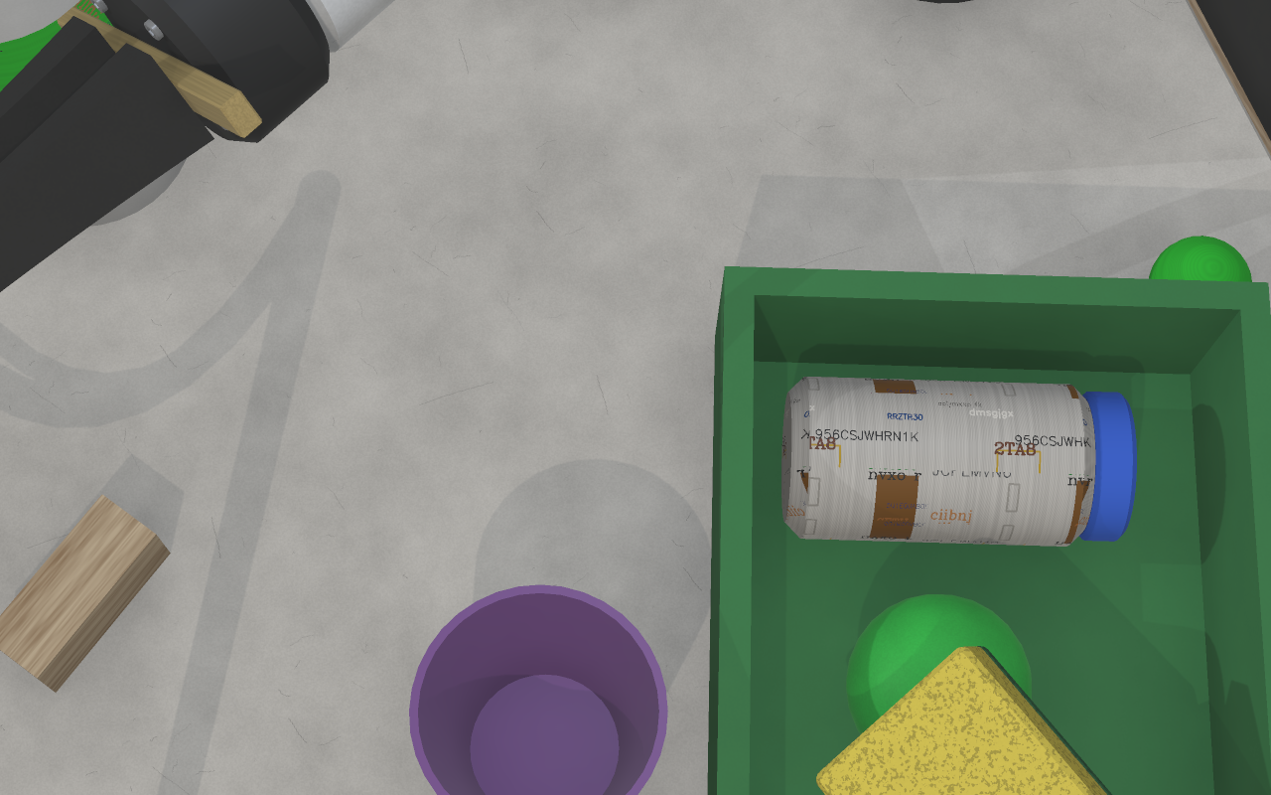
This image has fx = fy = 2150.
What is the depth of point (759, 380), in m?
0.853
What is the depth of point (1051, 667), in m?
0.818
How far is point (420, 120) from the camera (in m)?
0.891
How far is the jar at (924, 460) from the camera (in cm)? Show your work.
Real span ~ 12.9 cm
Opposite edges: (781, 456), (1136, 467)
Apparent span = sqrt((1136 - 781)**2 + (467 - 456)**2) = 355 px
Depth = focal length * real span / apparent span = 2150 * 12.9 / 355 = 78.1 cm
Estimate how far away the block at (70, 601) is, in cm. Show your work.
Real span ~ 6.7 cm
Opposite edges: (19, 664), (137, 521)
Apparent span = sqrt((137 - 19)**2 + (664 - 521)**2) = 185 px
Depth = focal length * real span / apparent span = 2150 * 6.7 / 185 = 77.9 cm
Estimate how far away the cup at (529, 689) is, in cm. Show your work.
Real span ~ 8.7 cm
Opposite edges: (411, 689), (665, 689)
Apparent span = 665 - 411 = 254 px
Depth = focal length * real span / apparent span = 2150 * 8.7 / 254 = 73.6 cm
